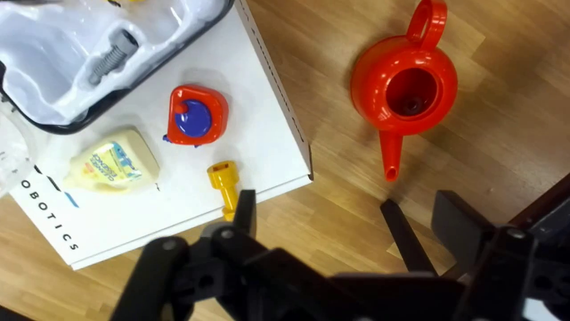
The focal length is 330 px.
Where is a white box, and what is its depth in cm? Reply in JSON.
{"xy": [178, 191], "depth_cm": 36.1}
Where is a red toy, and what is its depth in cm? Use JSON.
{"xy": [197, 118], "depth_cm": 29.4}
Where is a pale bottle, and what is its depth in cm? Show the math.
Pixel: (114, 162)
Endpoints: (98, 141), (119, 193)
Size in the image = √((119 - 98)² + (193 - 141)²) = 56 px
True size ≈ 5.8 cm
Distance from the camera = focal length × true size / size in the image = 330 × 5.8 / 56 = 34.2 cm
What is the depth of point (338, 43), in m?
0.396
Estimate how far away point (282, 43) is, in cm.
40.0
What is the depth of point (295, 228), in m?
0.499
